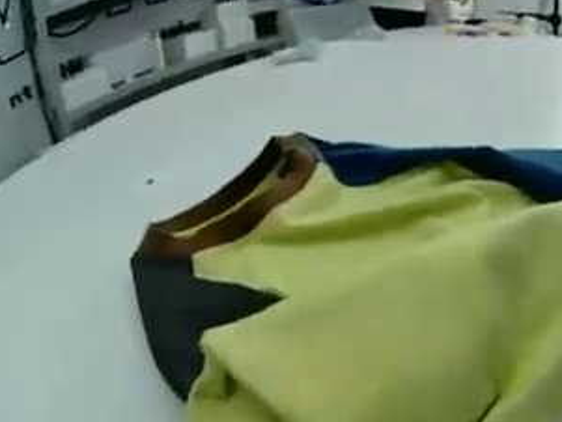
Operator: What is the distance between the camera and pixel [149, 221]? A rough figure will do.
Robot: 339 mm.
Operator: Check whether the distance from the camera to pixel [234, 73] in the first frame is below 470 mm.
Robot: Nope.
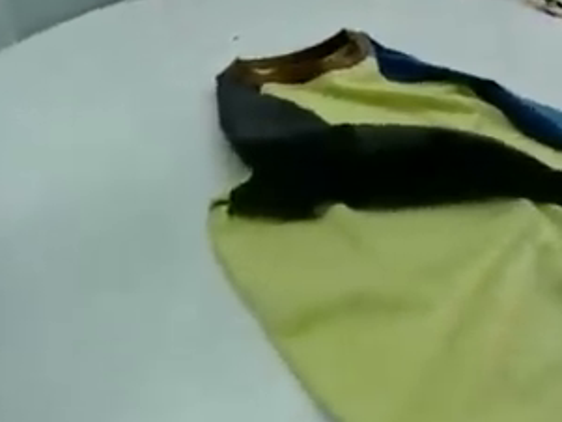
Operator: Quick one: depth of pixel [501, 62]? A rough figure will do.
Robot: 501 mm.
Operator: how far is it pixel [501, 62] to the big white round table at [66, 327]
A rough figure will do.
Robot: 605 mm.
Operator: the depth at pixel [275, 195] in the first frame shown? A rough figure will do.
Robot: 272 mm.
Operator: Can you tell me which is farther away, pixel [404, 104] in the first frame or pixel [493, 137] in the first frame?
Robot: Pixel [404, 104] in the first frame.
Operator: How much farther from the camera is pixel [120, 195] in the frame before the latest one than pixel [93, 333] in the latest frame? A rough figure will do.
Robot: 232 mm.
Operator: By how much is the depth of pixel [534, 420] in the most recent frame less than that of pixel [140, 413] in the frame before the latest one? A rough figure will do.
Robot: 37 mm.
